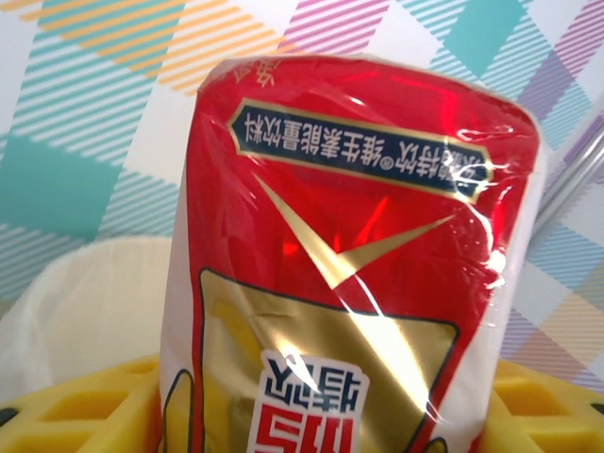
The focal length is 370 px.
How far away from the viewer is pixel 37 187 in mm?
328

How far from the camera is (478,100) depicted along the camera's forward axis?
63 millimetres

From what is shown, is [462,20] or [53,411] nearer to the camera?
[53,411]

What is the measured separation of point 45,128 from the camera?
30.7 cm

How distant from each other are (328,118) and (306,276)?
2.6cm

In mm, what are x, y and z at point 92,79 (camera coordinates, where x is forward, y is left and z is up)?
(302, 168, 122)

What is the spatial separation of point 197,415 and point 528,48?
0.587 m

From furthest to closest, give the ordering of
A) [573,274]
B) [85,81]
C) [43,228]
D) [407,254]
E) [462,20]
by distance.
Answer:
1. [573,274]
2. [462,20]
3. [43,228]
4. [85,81]
5. [407,254]

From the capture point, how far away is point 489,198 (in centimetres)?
6.1

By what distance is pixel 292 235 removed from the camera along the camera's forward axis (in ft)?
0.200

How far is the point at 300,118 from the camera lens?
0.062 m

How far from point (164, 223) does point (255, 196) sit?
362mm

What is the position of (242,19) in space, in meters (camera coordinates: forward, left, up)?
(0.324, 0.048, 0.184)

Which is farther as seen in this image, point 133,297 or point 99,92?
point 133,297

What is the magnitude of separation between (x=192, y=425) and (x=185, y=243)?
3.1cm

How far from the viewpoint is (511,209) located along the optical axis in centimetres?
6.2

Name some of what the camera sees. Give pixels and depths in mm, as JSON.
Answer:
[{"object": "white liner", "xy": [85, 302], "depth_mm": 302}]

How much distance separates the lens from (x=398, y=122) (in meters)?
0.061
